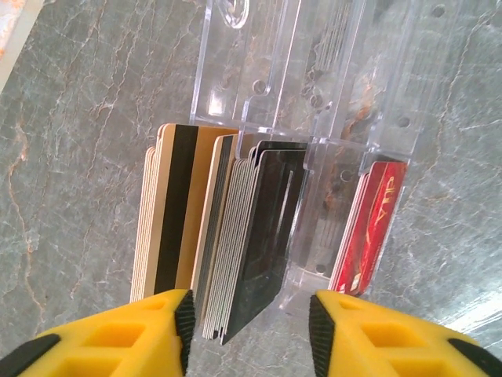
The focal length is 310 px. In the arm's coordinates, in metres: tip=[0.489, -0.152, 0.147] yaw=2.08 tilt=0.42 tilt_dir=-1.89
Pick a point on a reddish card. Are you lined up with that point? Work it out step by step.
Reddish card: pixel (386, 177)
Where the gripper would land: (306, 211)
Gap right in the image ~ 0.047 m
Gap up in the image ~ 0.029 m
Image right, in the arm's axes = (cos(yaw), sin(yaw)) = (cos(2.08), sin(2.08)) = (-0.487, 0.873)
Image up, in the arm's axes = (-sin(yaw), cos(yaw)) = (-0.873, -0.487)
Move = gap right * image right + gap up * image up = 0.047 * (-0.487, 0.873) + 0.029 * (-0.873, -0.487) = (-0.048, 0.027) m
New position = tip + move = (0.489, -0.152) + (-0.048, 0.027) = (0.441, -0.125) m
Distance to move = sqrt((-0.048)**2 + 0.027**2) = 0.055 m
Lined up (within 0.02 m)? 0.055 >= 0.02, so no
